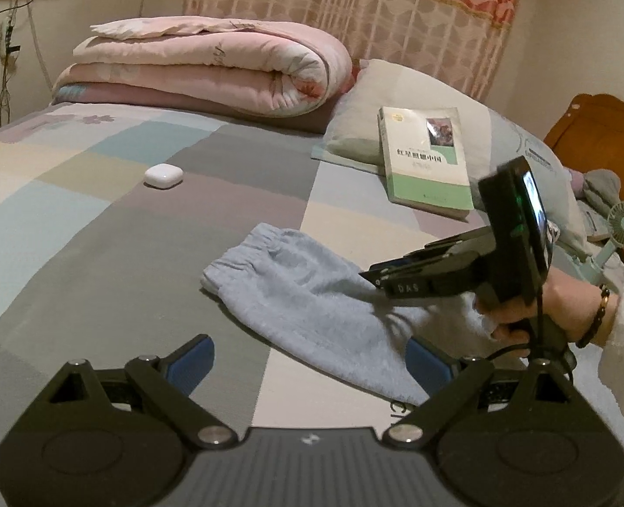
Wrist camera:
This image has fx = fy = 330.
Would you say the spot at x=531, y=367 lies more than 0.2 m from where the camera is? (yes/no)
no
How far is the spot at x=404, y=166 from where the picture was taken (m)?
0.566 m
What depth would a depth sensor at the camera report for the spot at x=424, y=94 (m)?
0.641 m
Give me the range from the camera to the spot at x=532, y=50. Report lengths in m.
1.630 m
